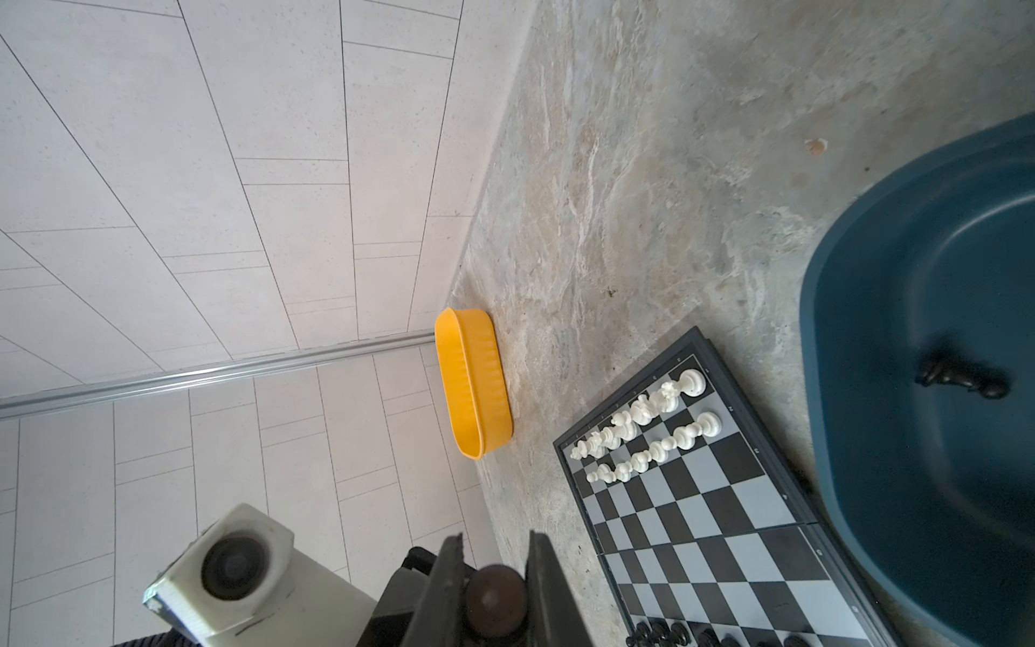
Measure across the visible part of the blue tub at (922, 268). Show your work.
Real span ≈ 15.8 cm
Opposite edges: (917, 159), (917, 613)
Span in pixels = 613 - 159 = 454 px
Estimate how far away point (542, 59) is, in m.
0.392
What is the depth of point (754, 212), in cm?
22.8
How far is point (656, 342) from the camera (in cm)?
31.3
